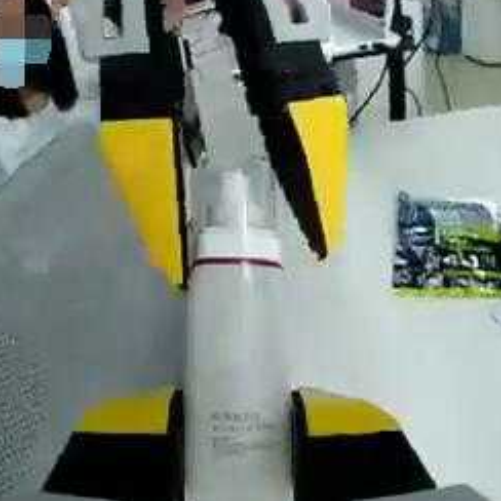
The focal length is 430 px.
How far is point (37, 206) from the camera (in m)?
0.29
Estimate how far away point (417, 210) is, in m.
0.44
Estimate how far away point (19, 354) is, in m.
0.22
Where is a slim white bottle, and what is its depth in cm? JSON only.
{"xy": [237, 397], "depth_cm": 9.8}
